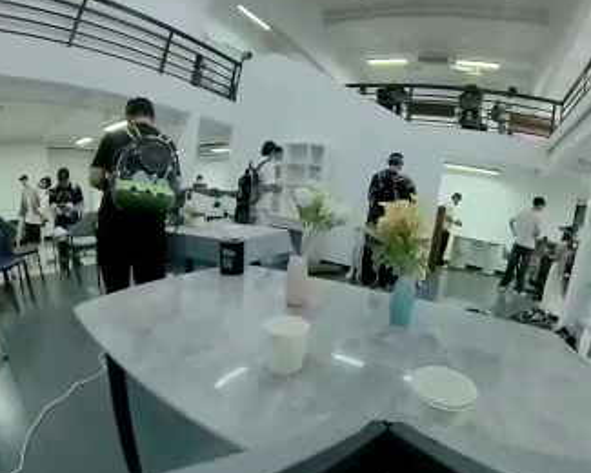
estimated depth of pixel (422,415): 0.2 m
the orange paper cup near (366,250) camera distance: Not found
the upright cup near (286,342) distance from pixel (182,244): 1.6 m
